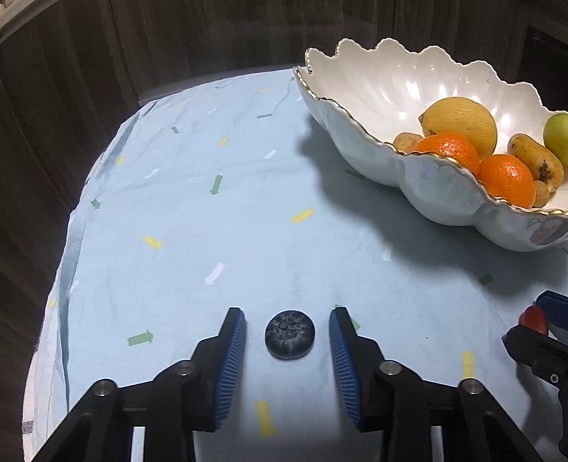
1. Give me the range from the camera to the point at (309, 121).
approximately 24.3cm
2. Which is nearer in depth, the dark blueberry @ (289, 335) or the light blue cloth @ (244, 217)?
the dark blueberry
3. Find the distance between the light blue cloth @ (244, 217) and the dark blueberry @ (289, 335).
approximately 8.0cm
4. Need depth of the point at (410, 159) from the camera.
approximately 10.7cm
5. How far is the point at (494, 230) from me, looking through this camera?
approximately 11.0cm
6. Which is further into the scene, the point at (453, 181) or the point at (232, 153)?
the point at (232, 153)
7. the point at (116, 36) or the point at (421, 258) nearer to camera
the point at (421, 258)
